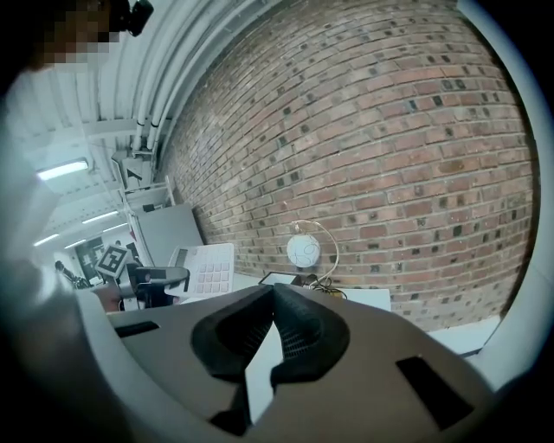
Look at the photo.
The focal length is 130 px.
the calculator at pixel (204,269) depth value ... 0.259 meters
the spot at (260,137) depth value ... 0.599 meters
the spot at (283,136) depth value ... 0.534 meters
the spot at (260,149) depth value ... 0.618 meters
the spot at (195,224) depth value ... 1.146 meters
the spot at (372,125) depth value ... 0.337 meters
